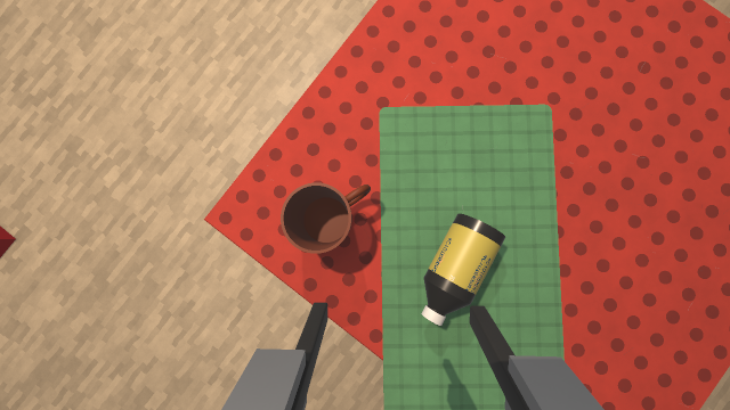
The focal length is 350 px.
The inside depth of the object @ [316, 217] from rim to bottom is 3.8 in.
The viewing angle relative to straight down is 4°.
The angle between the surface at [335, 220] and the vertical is 90°.
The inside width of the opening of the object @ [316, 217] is 3.0 in.
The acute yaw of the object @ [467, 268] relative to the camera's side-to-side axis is 61°.
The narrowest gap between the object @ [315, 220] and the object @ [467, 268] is 4.7 in.
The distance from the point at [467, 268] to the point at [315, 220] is 8.7 in.
